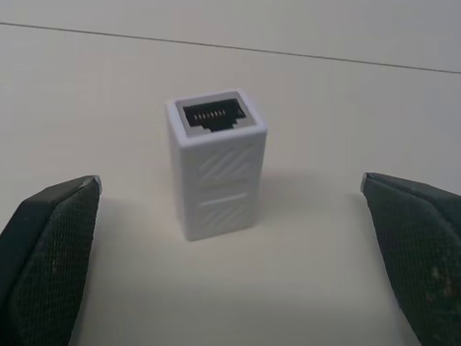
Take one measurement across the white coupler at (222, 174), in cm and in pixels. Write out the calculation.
Actual size: about 3.6 cm
Edges: (213, 93), (229, 231)
Size in the image = sqrt((229 - 213)^2 + (231 - 93)^2) = 139 px
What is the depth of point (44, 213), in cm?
7.0
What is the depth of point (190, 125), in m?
0.085
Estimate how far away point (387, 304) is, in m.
0.089
